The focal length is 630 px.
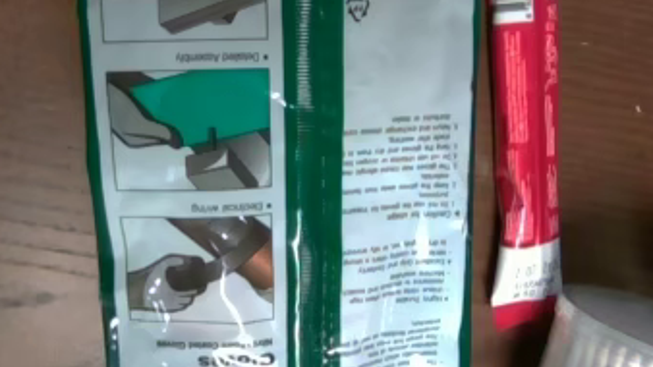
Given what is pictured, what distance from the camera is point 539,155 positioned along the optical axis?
0.240 m

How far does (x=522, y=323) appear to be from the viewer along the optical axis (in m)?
0.263

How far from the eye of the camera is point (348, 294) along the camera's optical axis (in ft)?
0.741

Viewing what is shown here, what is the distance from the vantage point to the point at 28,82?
0.201 m

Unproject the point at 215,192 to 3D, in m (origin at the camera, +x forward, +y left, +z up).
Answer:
(0.204, 0.037, -0.003)

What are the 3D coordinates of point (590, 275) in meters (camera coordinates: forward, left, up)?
(0.269, -0.110, -0.039)

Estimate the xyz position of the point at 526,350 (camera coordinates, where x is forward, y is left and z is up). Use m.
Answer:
(0.266, -0.083, -0.070)

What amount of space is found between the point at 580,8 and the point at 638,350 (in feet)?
0.414

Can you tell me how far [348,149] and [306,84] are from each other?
0.027m

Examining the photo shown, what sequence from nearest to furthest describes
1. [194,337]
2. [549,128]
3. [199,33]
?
1. [199,33]
2. [194,337]
3. [549,128]

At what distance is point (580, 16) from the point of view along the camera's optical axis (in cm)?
24.5

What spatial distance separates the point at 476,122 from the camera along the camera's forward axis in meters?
0.238

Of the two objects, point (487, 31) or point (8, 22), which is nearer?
point (8, 22)

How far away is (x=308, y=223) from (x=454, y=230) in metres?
0.057

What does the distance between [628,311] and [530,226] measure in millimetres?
49

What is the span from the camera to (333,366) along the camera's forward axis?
231 millimetres

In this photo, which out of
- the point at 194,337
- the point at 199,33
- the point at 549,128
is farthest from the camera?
the point at 549,128

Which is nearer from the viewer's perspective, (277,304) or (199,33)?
(199,33)

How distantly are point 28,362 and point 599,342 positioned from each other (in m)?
0.200

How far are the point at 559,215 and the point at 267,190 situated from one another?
0.395 feet

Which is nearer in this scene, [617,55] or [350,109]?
[350,109]

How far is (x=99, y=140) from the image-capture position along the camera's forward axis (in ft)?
0.647

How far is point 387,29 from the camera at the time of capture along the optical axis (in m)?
0.211
